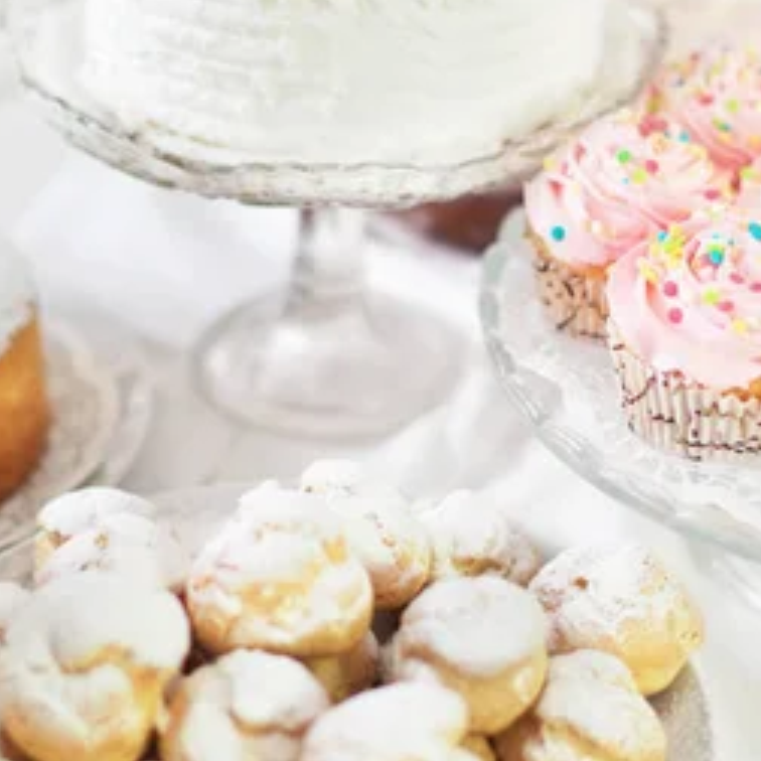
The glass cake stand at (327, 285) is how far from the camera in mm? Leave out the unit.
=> 1080
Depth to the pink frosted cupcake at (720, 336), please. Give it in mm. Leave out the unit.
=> 844
